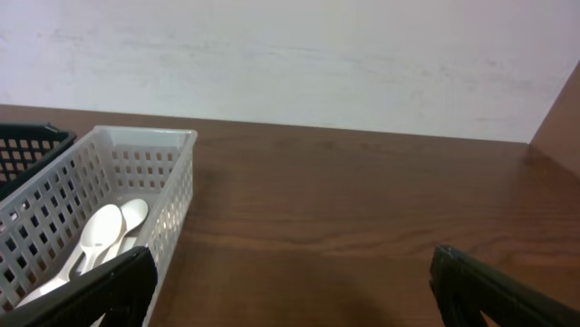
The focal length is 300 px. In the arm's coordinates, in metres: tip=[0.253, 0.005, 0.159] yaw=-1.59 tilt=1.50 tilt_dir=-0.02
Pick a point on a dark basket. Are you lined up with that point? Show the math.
Dark basket: at (33, 143)
Going straight down, the gripper lands: below the image
Offset right in the image ~ -0.311 m
Offset up in the image ~ 0.258 m
Image right, in the arm's axes = (cos(yaw), sin(yaw)) = (cos(-1.59), sin(-1.59)) = (-0.019, -1.000)
Image up, in the arm's axes = (-sin(yaw), cos(yaw)) = (1.000, -0.019)
Move = offset right * image right + offset up * image up = -0.311 * (-0.019, -1.000) + 0.258 * (1.000, -0.019) = (0.264, 0.306) m
New position = tip + move = (0.253, 0.005) + (0.264, 0.306) = (0.517, 0.311) m
Distance to move = sqrt(0.264**2 + 0.306**2) = 0.404 m
Lined up (within 0.02 m)? 0.404 >= 0.02, so no
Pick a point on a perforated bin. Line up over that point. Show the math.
Perforated bin: at (125, 163)
Going straight down, the gripper lands: below the image
Offset right in the image ~ -0.197 m
Offset up in the image ~ 0.251 m
Image right, in the arm's axes = (cos(yaw), sin(yaw)) = (cos(-1.59), sin(-1.59)) = (-0.019, -1.000)
Image up, in the arm's axes = (-sin(yaw), cos(yaw)) = (1.000, -0.019)
Move = offset right * image right + offset up * image up = -0.197 * (-0.019, -1.000) + 0.251 * (1.000, -0.019) = (0.255, 0.192) m
New position = tip + move = (0.253, 0.005) + (0.255, 0.192) = (0.508, 0.197) m
Distance to move = sqrt(0.255**2 + 0.192**2) = 0.319 m
Already lined up (within 0.02 m)? 0.319 >= 0.02, so no
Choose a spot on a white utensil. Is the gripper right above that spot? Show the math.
White utensil: at (105, 223)
Going straight down, the gripper lands: below the image
Offset right in the image ~ -0.186 m
Offset up in the image ~ 0.173 m
Image right, in the arm's axes = (cos(yaw), sin(yaw)) = (cos(-1.59), sin(-1.59)) = (-0.019, -1.000)
Image up, in the arm's axes = (-sin(yaw), cos(yaw)) = (1.000, -0.019)
Move = offset right * image right + offset up * image up = -0.186 * (-0.019, -1.000) + 0.173 * (1.000, -0.019) = (0.177, 0.183) m
New position = tip + move = (0.253, 0.005) + (0.177, 0.183) = (0.430, 0.188) m
Distance to move = sqrt(0.177**2 + 0.183**2) = 0.255 m
Lined up (within 0.02 m)? 0.255 >= 0.02, so no
